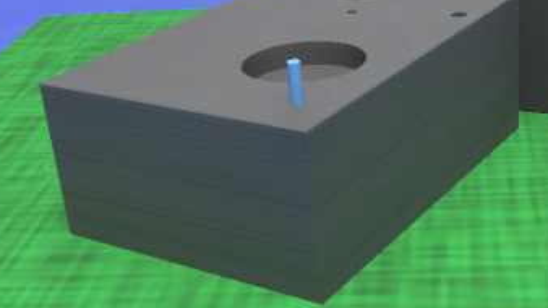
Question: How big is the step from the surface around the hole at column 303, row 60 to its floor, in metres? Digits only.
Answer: 0.009

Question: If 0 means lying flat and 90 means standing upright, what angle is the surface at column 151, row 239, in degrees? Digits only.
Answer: 90

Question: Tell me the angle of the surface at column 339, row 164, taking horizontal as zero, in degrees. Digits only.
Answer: 90

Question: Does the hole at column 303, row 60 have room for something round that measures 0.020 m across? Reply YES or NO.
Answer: YES

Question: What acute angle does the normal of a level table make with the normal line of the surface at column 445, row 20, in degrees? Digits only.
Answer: 1

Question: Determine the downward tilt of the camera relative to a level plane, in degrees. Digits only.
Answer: 24

